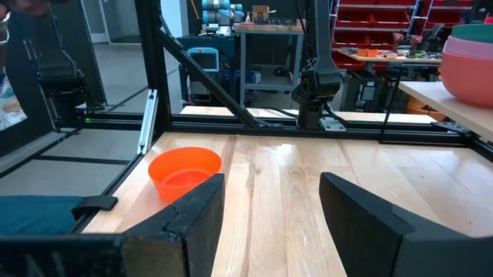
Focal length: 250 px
Determine if the end effector, advanced 6 inches along its pointing direction, would still be short of the orange bowl located at <186, 165>.
A: No
B: Yes
Answer: B: Yes
Determine if the end effector, advanced 7 inches along its pointing direction, would still be short of the green bowl located at <476, 33>.
A: No
B: Yes
Answer: B: Yes
Determine if the end effector, advanced 20 inches along its pointing direction, would still be short of the pink bowl located at <466, 71>.
A: No
B: Yes
Answer: A: No
